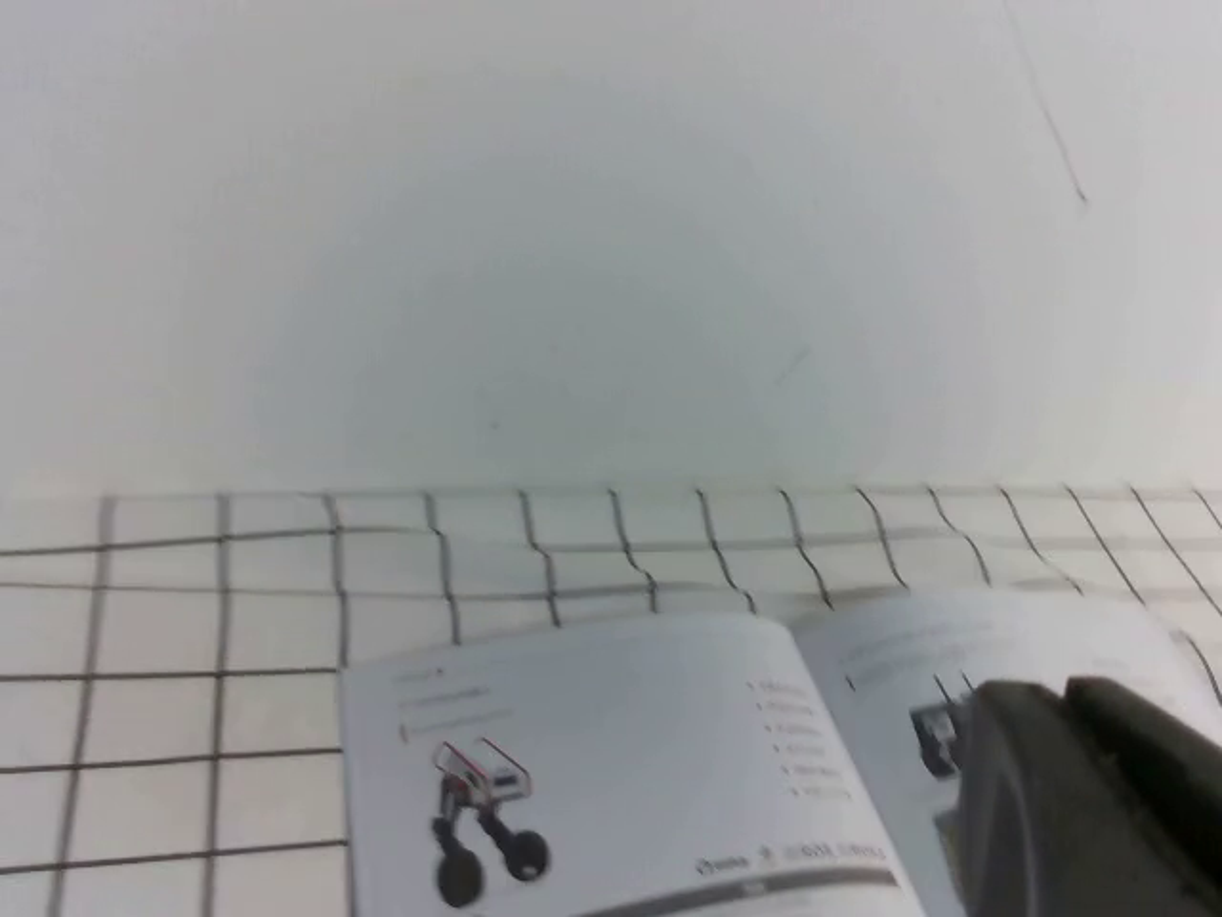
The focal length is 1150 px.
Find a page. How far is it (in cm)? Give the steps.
Position in the image: (659, 765)
Edge pixels: (346, 766), (850, 766)
Size in pixels = 850 - 346 = 504 px
Real size ≈ 21.1 cm
Depth = focal length × real size / size in pixels = 1150 × 21.1 / 504 = 48.1 cm
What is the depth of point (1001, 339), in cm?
61.0
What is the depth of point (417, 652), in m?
0.513
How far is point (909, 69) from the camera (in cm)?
48.3
